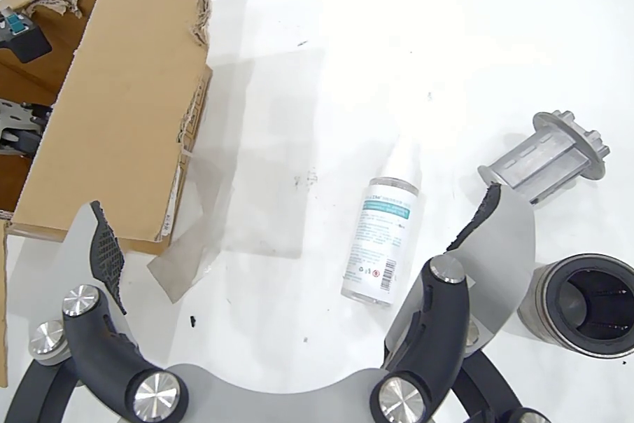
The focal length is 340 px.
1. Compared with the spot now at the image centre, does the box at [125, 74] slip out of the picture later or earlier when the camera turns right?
earlier
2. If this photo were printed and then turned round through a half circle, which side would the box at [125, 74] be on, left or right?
right
